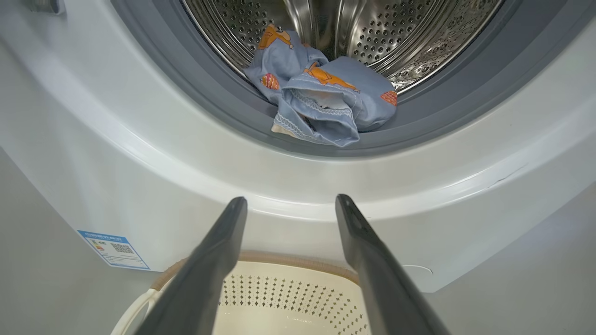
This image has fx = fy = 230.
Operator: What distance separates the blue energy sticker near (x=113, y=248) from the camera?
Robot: about 33.1 centimeters
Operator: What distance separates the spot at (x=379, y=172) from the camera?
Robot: about 24.6 centimeters
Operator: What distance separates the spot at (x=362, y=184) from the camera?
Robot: about 25.6 centimeters
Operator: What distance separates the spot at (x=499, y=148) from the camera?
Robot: about 21.7 centimeters
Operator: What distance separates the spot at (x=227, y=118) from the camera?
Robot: about 20.1 centimeters
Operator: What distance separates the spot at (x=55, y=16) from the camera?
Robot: about 14.2 centimeters
